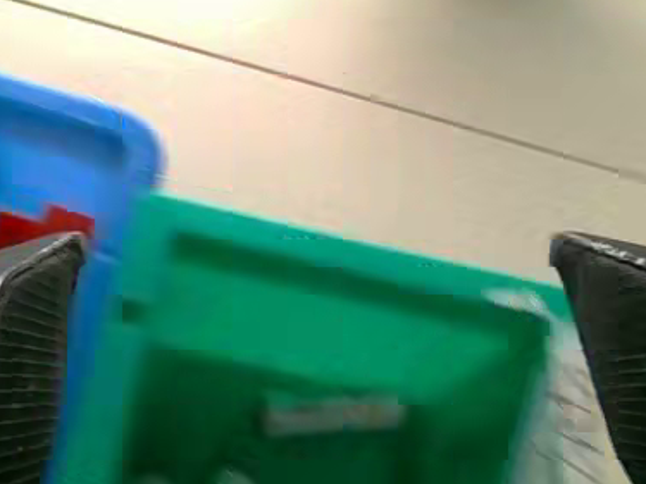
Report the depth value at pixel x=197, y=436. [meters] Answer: About 0.206 m.
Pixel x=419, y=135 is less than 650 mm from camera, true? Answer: Yep.
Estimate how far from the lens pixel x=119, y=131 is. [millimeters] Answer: About 195 mm.
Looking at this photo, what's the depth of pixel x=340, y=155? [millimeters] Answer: About 295 mm.
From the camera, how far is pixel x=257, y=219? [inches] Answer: About 6.7 in.
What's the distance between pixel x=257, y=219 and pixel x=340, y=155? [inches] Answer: About 5.1 in.
